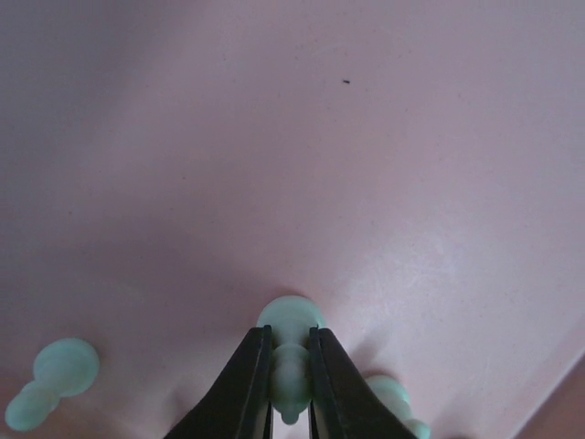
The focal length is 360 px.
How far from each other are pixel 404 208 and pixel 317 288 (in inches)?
1.36

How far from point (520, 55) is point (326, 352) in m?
0.099

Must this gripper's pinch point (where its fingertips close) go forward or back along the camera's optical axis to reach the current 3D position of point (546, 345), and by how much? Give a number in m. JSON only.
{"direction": "forward", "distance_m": 0.022}

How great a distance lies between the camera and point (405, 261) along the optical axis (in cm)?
10.7

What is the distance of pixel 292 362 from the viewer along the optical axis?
0.083 metres

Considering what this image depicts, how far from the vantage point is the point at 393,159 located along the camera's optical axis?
0.335ft

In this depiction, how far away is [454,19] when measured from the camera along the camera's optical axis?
0.098 metres

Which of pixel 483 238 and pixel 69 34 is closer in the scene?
pixel 69 34

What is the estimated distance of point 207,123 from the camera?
3.75 inches

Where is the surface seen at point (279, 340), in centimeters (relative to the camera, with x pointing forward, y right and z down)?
(9.3, -0.3, 3.1)

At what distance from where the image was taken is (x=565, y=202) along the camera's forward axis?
110mm

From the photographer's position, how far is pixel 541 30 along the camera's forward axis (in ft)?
0.333

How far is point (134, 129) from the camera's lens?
9.3cm

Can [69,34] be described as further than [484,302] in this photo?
No

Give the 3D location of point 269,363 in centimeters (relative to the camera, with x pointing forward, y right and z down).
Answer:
(8.2, -0.5, 3.3)

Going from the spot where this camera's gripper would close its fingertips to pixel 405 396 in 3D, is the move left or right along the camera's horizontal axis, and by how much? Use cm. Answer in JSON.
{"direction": "right", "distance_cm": 3.5}

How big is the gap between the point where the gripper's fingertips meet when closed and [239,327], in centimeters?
1.8

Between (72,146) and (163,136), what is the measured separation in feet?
0.076

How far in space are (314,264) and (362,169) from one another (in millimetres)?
30

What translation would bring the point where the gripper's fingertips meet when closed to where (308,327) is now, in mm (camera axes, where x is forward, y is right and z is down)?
(2, 5, -5)

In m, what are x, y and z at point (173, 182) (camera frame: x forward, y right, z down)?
(0.096, -0.031, -0.010)

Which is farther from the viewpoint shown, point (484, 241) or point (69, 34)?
point (484, 241)

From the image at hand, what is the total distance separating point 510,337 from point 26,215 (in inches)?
5.83

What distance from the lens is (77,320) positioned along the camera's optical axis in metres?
0.098

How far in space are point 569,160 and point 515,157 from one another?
18mm
